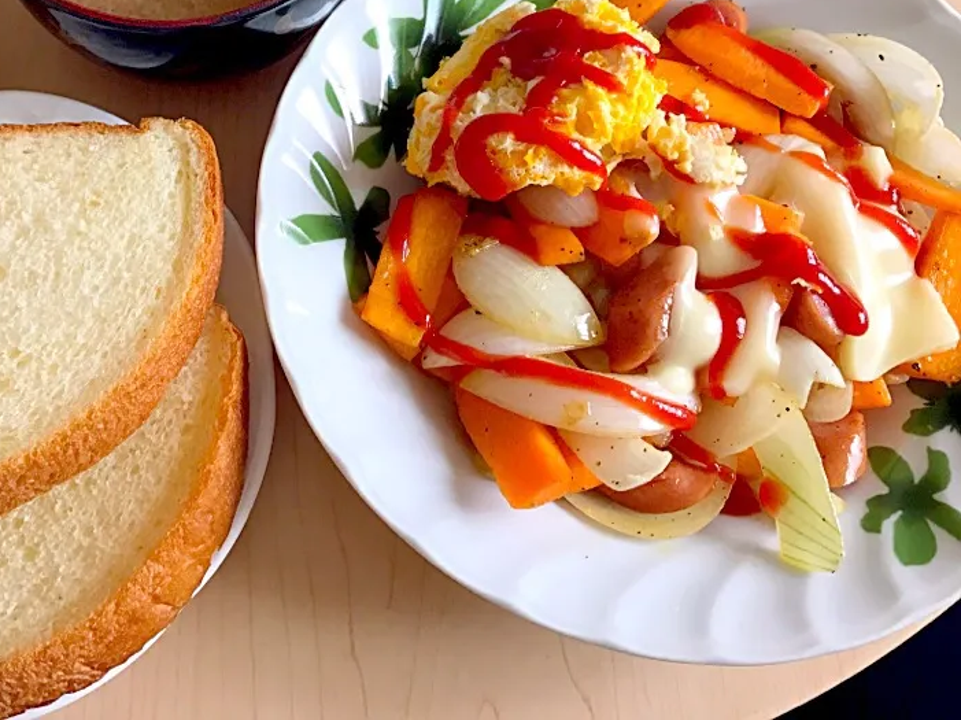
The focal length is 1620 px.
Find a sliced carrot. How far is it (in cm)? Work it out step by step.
Position in the image: (747, 62)
Endpoints: (672, 19), (825, 104)
Span in pixels = √((825 − 672)² + (104 − 19)²) = 175 px
Physical span ≈ 5.5 cm
Depth = focal length × physical span / span in pixels = 1620 × 5.5 / 175 = 50.9 cm
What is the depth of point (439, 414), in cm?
48.9
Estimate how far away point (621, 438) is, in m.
0.466
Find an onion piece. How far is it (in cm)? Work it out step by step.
Position in the image: (564, 406)
Endpoints: (459, 381), (668, 431)
Span in pixels = √((668 − 459)² + (431 − 381)²) = 215 px
Physical span ≈ 6.2 cm
Depth = focal length × physical span / span in pixels = 1620 × 6.2 / 215 = 46.7 cm
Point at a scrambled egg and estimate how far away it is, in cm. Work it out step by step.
Position in the image: (572, 111)
Endpoints: (418, 98), (728, 133)
Span in pixels = √((728 − 418)² + (133 − 98)²) = 312 px
Physical span ≈ 9.2 cm
Depth = focal length × physical span / span in pixels = 1620 × 9.2 / 312 = 47.8 cm
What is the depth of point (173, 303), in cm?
48.6
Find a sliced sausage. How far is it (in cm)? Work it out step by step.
Position in the image: (643, 312)
Endpoints: (613, 370), (677, 247)
Span in pixels = √((677 − 613)² + (370 − 247)²) = 139 px
Physical span ≈ 4.1 cm
Depth = focal length × physical span / span in pixels = 1620 × 4.1 / 139 = 47.8 cm
